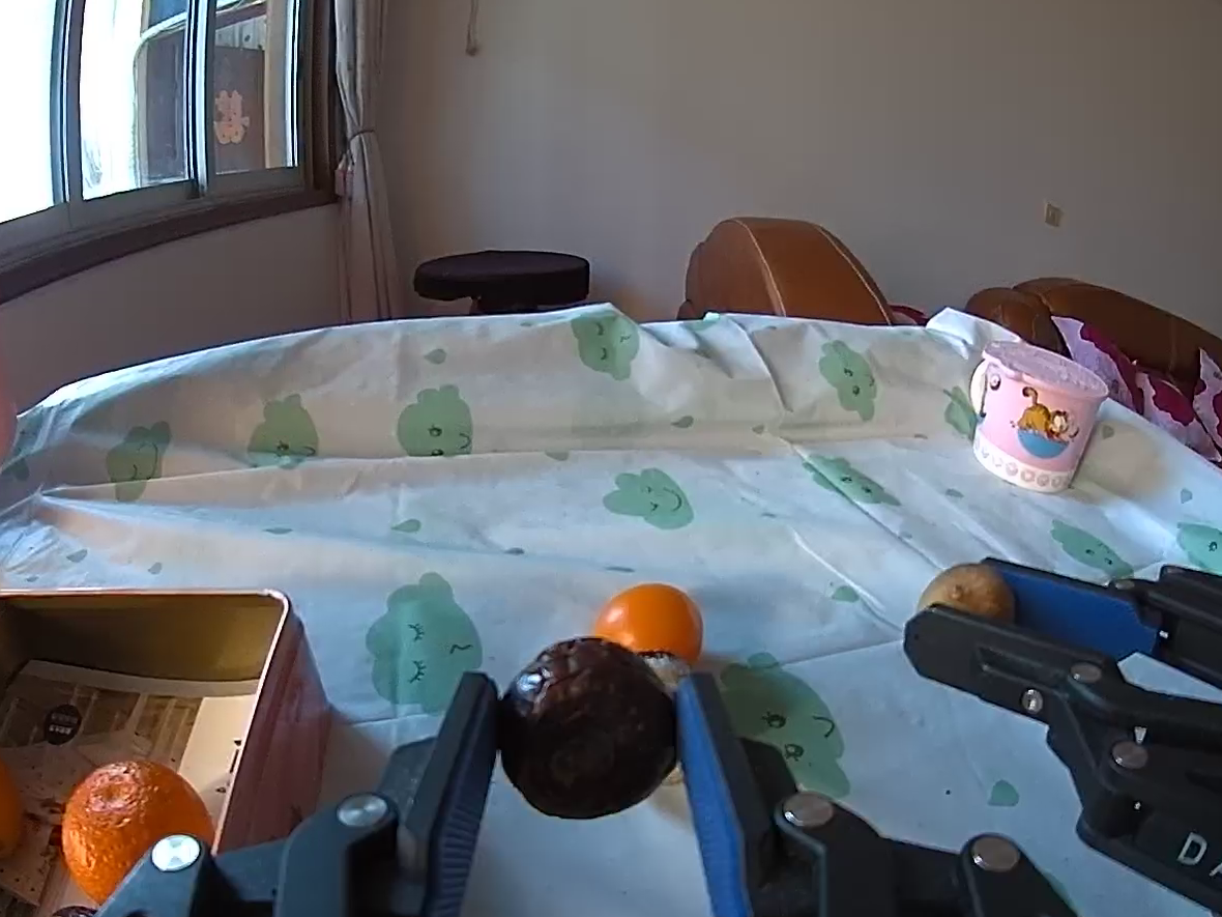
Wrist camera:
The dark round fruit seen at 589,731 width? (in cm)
3.5

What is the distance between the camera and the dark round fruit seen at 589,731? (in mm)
112

